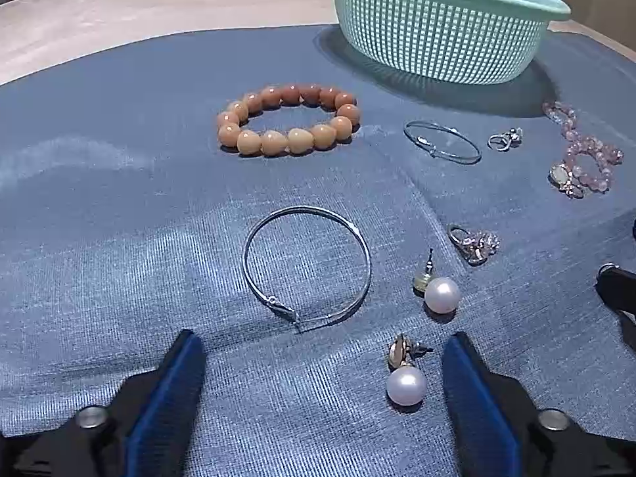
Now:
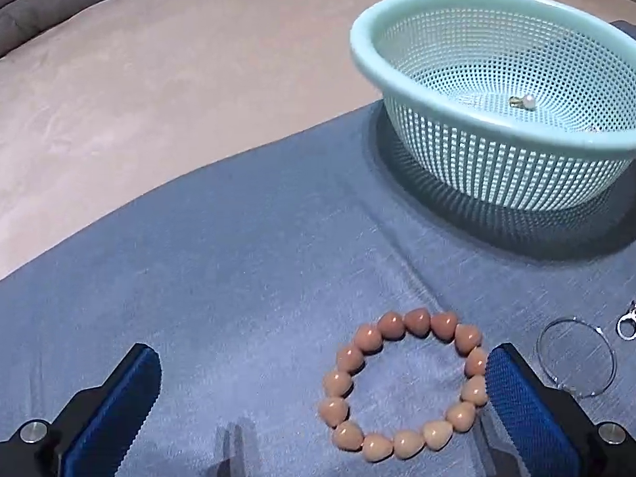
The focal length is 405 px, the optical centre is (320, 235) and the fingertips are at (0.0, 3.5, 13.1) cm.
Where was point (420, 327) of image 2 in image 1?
[311, 93]
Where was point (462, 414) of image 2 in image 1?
[323, 129]
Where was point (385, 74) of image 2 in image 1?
out of view
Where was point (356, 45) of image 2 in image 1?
out of view
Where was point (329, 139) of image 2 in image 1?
[296, 33]
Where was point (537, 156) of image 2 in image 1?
[445, 8]
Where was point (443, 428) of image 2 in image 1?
[304, 133]
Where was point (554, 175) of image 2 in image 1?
[460, 34]
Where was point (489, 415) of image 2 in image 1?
[350, 147]
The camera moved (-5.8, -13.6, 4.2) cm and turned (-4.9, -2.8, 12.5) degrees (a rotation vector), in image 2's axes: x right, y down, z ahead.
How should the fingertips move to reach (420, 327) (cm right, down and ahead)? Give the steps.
Match in image 1: (311, 93)
Lens distortion: small
With the camera's turn undone = (311, 93) rotated by (4.9, 2.8, -12.5) degrees = (295, 57)
Disparity in y = 57 - 327 = -270 px
Pixels from centre = 57 - 235 = -178 px
Depth = (focal length * move down - pixels from centre * move ahead) / disparity = (405 * (-13.6) - (-178) * 4.2) / (-270) = (-5508 - (-747.6)) / (-270) = -4760.4 / (-270) = 17.6 cm
Right of the camera ≈ 4.5 cm
Down from the camera ≈ 4.2 cm
From the fingertips = (right, down, depth) - fingertips = (4.5, 4.2, 17.6) - (0.0, 3.5, 13.1) = (4.5, 0.7, 4.5) cm
Between the fingers? no
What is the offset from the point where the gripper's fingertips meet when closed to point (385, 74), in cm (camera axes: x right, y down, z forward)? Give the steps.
Match in image 1: out of view, so can't triangulate
Depth ≈ 17.8 cm
Right of the camera ≈ 3.0 cm
Down from the camera ≈ -7.5 cm
From the fingertips = (right, down, depth) - fingertips = (3.0, -7.5, 17.8) - (0.0, 3.5, 13.1) = (3.0, -11.0, 4.7) cm
Between the fingers? no
